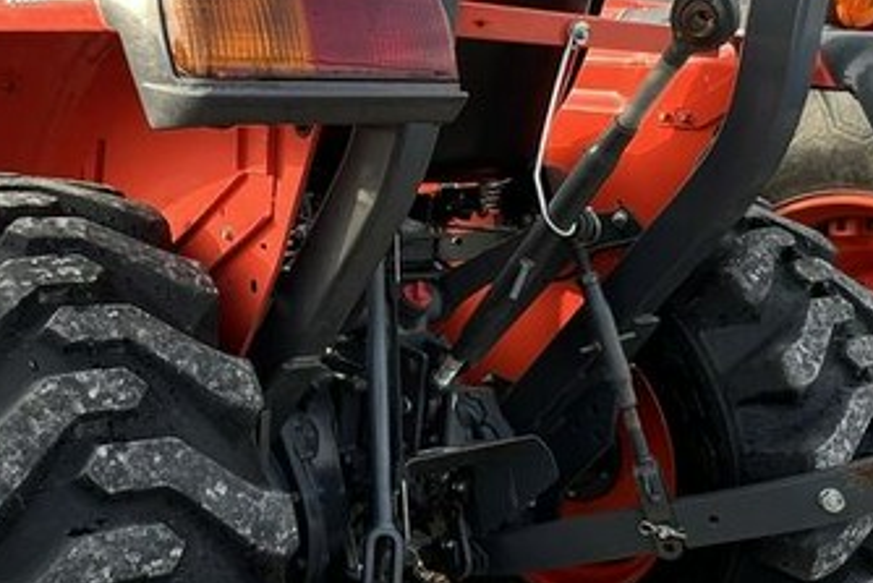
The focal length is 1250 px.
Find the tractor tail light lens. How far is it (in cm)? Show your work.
Position in the image: (304, 24)
Edges: (165, 16), (450, 35)
Span in pixels = √((450 − 165)² + (35 − 16)²) = 286 px
Actual span ≈ 17.5 cm
Depth = focal length × actual span ÷ span in pixels = 1250 × 17.5 ÷ 286 = 76.5 cm
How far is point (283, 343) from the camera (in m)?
0.957
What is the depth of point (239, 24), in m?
0.754
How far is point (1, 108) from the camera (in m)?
1.336
